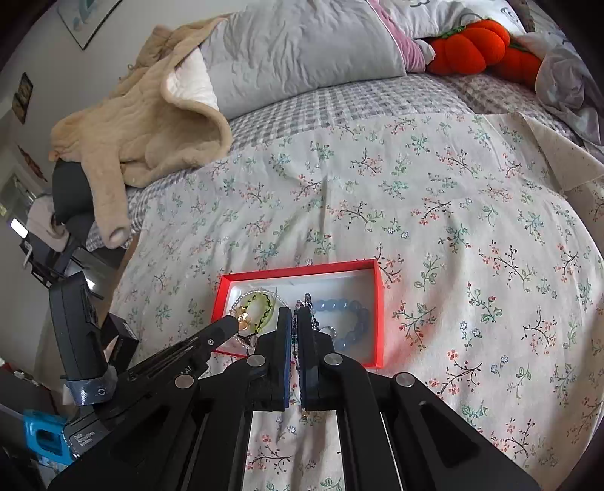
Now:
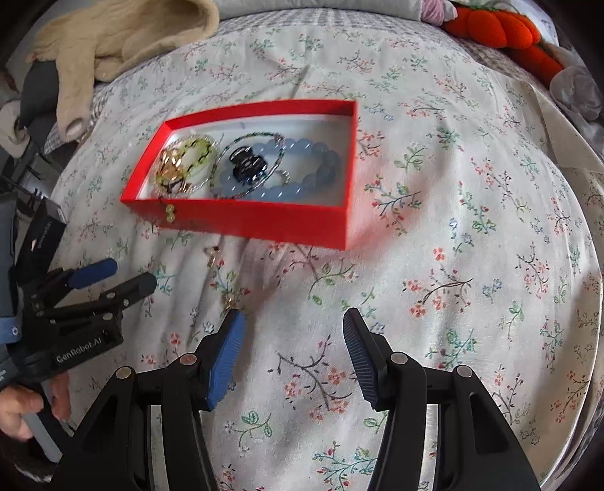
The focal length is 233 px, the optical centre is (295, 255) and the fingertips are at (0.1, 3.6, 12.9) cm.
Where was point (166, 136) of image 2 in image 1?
[227, 288]
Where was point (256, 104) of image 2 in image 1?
[298, 268]
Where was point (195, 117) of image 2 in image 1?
[249, 274]
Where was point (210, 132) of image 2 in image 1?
[265, 286]
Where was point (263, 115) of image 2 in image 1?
[305, 274]
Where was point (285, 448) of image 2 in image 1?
out of view
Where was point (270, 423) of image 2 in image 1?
[340, 483]
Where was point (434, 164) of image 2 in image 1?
[446, 273]
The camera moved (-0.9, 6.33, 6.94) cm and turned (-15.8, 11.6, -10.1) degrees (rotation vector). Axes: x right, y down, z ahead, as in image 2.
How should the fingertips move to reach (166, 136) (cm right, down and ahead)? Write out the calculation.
Same point in image 1: (227, 288)
Lens distortion: too large to triangulate
Estimated depth ≈ 18.0 cm
Right of the camera ≈ -12.6 cm
Down from the camera ≈ -11.6 cm
From the fingertips = (right, down, depth) − fingertips = (-12.6, -11.6, 18.0) − (0.1, 3.6, 12.9) = (-12.7, -15.2, 5.1) cm
Between the fingers? no
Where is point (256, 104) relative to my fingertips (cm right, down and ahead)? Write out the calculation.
Same point in image 1: (298, 268)
Lens distortion: too large to triangulate
Estimated depth ≈ 15.1 cm
Right of the camera ≈ -3.0 cm
Down from the camera ≈ -11.7 cm
From the fingertips = (right, down, depth) − fingertips = (-3.0, -11.7, 15.1) − (0.1, 3.6, 12.9) = (-3.1, -15.3, 2.2) cm
Between the fingers? no
